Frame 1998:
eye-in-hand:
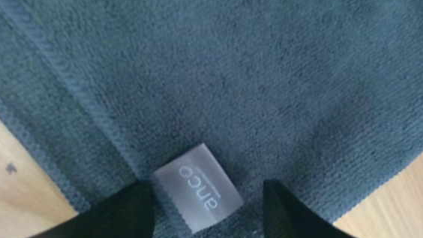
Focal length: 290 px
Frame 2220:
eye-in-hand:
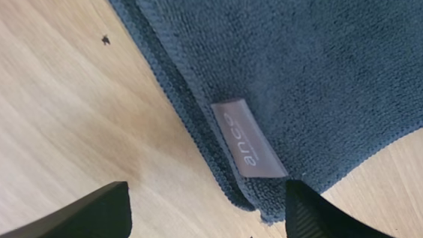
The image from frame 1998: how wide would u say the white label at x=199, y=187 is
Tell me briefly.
Best guess: 0.020 m.

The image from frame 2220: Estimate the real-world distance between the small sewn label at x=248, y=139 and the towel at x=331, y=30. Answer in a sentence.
The distance is about 0.062 m.

